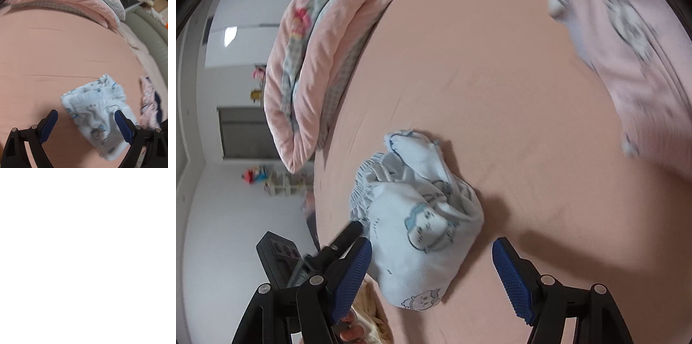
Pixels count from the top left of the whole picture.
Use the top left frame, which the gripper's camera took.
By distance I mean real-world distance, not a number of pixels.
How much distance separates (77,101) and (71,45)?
0.176 meters

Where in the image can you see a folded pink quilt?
(93, 11)

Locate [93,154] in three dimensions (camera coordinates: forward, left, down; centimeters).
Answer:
(12.7, -2.1, 15.7)

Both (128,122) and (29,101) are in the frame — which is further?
(29,101)

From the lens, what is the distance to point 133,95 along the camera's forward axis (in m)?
0.277

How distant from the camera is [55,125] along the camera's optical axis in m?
0.127

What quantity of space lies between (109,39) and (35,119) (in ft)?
1.549

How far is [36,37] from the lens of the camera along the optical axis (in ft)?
0.600

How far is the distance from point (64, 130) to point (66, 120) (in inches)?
0.76

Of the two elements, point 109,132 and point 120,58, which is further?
point 120,58

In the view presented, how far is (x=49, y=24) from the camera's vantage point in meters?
0.233

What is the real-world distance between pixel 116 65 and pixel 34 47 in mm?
292

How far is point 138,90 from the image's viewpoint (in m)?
0.315

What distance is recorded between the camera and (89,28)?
0.342 metres

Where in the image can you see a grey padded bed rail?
(164, 51)

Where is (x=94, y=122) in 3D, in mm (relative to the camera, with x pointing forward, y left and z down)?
(130, -18, 68)

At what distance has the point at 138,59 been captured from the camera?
1.629 ft

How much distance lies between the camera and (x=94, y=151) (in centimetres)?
13.2

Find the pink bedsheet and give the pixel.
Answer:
(48, 51)

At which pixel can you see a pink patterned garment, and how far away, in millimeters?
[148, 103], 250 millimeters

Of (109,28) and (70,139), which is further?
(109,28)
